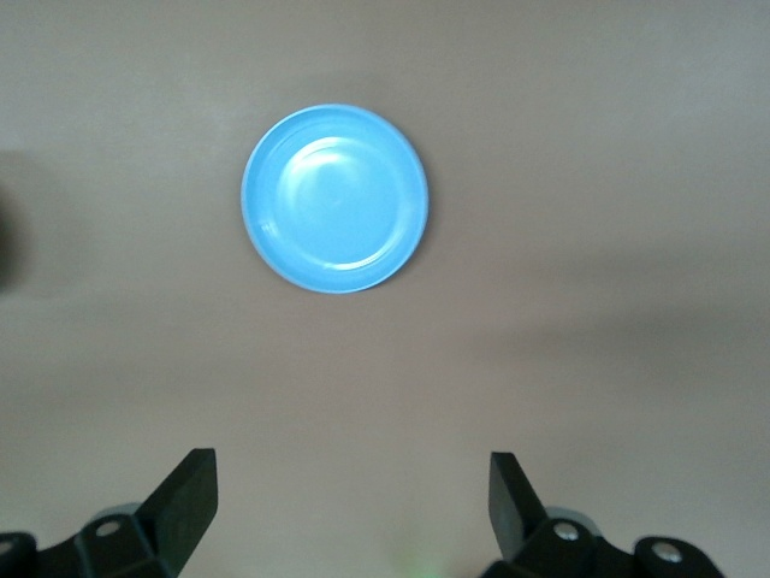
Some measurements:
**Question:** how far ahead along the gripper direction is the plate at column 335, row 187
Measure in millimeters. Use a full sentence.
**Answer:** The remaining forward travel before the fingers are even with the plate at column 335, row 187 is 363 mm.

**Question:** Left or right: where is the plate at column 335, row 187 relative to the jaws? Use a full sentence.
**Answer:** The lateral correction needed for the plate at column 335, row 187 is to the left.

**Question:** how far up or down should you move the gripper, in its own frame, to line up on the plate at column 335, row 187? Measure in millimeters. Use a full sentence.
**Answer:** The TCP, moving up or down in the gripper's own frame to center on the plate at column 335, row 187, needs to go 132 mm up.

